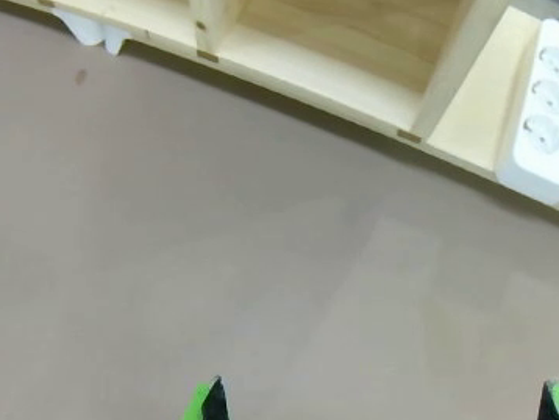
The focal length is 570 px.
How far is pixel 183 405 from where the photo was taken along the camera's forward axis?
0.455 m

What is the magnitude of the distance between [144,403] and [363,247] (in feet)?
0.778

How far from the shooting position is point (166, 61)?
0.560 m

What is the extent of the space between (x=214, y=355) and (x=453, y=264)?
0.754 ft

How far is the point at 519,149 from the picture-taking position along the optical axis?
0.438 metres

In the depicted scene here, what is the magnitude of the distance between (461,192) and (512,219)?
0.190 ft

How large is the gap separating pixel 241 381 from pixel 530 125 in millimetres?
330

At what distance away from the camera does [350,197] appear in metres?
0.518

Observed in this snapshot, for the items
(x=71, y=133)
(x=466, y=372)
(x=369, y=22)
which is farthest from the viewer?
(x=71, y=133)

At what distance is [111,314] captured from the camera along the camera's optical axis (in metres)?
0.479

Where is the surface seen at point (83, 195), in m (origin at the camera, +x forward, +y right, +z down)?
(0.514, -0.186, -0.014)

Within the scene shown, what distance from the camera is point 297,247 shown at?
50.2cm

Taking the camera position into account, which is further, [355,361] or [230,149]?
[230,149]

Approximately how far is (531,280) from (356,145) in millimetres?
212

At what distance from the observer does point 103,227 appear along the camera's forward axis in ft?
1.655

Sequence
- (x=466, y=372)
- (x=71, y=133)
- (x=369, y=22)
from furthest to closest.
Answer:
(x=71, y=133)
(x=369, y=22)
(x=466, y=372)

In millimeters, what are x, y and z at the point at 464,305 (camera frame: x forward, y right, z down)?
(487, 167, 86)

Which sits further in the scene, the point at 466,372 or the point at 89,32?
the point at 89,32

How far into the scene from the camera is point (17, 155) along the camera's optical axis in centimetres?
52.6

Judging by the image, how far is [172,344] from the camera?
0.472 metres

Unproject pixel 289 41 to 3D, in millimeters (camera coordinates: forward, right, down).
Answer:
(490, 6, -150)

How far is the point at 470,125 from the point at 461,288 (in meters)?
0.149

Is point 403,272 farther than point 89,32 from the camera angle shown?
No
